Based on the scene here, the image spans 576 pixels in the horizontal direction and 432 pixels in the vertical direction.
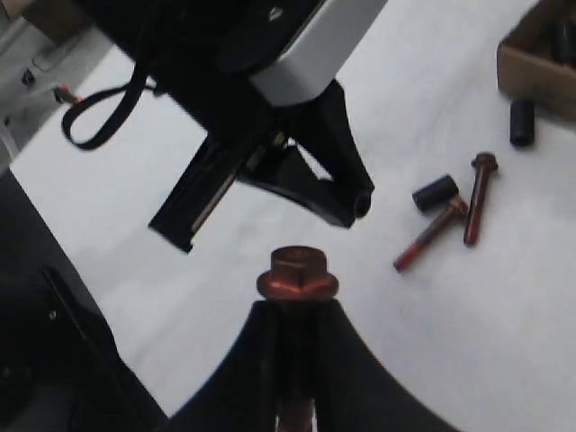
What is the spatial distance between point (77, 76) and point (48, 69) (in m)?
0.258

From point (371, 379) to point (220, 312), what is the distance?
0.342 meters

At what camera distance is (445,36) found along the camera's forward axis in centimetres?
43.5

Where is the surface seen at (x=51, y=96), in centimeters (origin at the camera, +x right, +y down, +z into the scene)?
(-110.2, -45.8, 202.9)

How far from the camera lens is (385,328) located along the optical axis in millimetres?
342

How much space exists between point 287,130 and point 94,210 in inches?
15.89

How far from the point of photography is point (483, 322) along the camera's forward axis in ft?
1.044

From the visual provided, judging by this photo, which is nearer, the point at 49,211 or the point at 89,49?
the point at 49,211

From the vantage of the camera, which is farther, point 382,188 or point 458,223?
point 382,188

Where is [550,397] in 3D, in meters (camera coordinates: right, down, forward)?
(0.166, 0.129, 0.285)

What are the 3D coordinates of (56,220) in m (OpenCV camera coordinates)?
(-0.291, 0.028, 0.546)

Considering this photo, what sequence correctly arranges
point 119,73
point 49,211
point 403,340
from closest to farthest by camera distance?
point 403,340, point 49,211, point 119,73

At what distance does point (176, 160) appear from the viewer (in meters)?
0.507

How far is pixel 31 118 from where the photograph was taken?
2.019 meters

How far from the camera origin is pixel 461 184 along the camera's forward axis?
366 mm

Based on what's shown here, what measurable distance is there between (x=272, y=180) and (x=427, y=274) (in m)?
0.197

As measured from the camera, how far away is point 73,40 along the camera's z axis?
7.237 ft

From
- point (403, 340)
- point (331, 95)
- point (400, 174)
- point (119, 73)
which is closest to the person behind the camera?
point (331, 95)

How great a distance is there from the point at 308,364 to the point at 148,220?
1.361 ft

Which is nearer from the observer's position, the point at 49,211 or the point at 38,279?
the point at 38,279

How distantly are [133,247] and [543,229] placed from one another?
38.8 centimetres

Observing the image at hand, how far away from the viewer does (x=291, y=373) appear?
10.4 cm

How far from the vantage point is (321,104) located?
0.199 m
